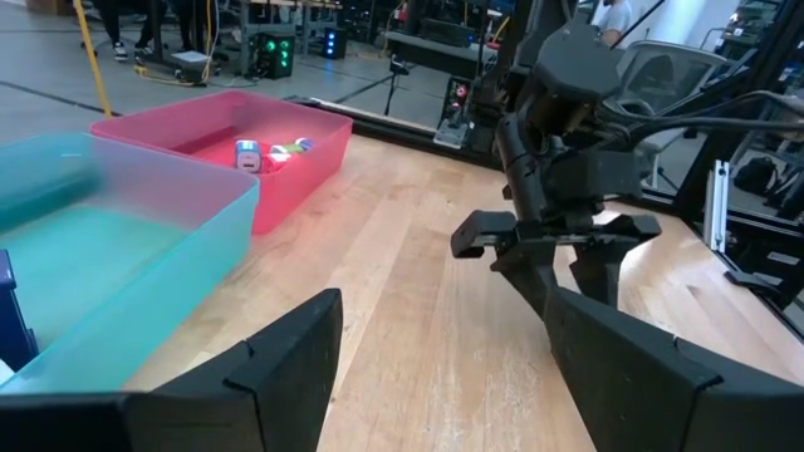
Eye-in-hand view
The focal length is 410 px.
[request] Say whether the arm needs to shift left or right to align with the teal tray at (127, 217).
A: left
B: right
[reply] A
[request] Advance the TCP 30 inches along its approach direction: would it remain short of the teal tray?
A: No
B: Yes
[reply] A
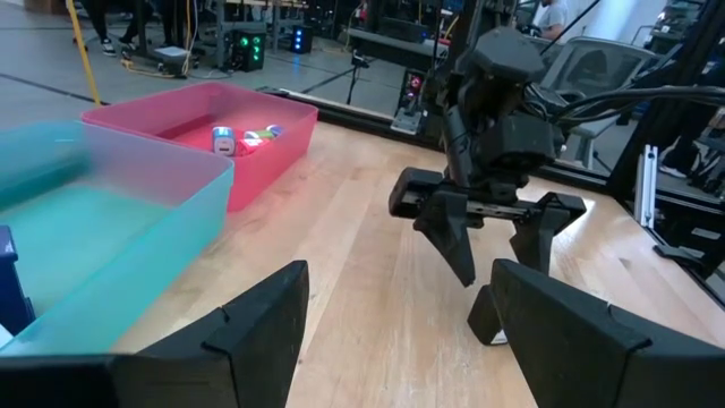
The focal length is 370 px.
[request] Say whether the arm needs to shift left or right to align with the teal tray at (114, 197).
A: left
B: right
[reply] A
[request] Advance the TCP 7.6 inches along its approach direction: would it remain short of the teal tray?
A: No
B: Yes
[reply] B
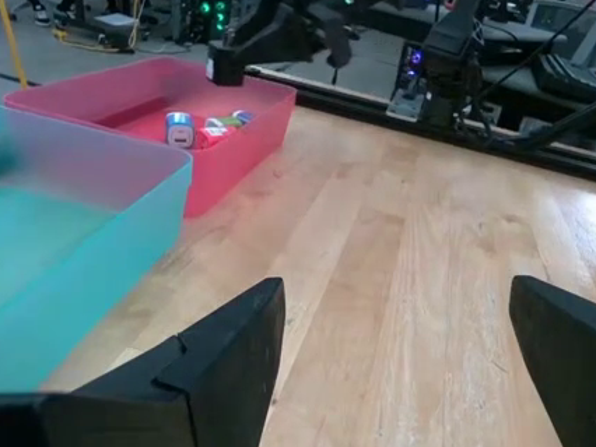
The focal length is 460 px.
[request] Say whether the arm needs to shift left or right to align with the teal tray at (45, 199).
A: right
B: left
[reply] B
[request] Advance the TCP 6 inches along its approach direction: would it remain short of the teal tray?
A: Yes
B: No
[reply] A
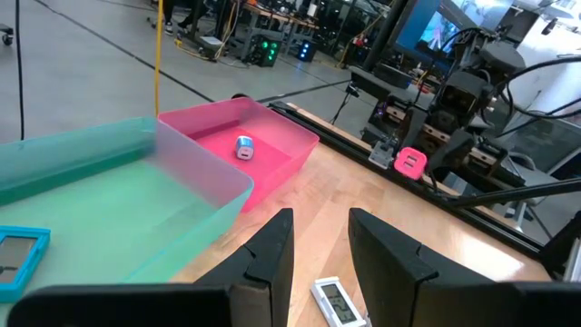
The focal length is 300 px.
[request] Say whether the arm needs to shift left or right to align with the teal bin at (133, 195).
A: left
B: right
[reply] A
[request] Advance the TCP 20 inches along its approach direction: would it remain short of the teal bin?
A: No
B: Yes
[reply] A
